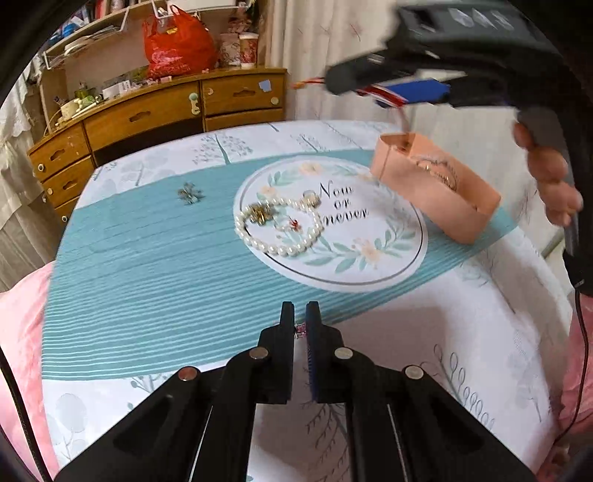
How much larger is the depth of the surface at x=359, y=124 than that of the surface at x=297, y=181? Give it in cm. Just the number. 17.4
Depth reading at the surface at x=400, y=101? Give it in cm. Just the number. 11.0
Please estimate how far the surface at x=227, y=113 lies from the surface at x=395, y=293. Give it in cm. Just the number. 90.1
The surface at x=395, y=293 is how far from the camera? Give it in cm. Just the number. 16.4
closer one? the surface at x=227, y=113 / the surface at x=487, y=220 surface at x=487, y=220
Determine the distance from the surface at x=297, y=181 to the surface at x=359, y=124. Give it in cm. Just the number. 29.6
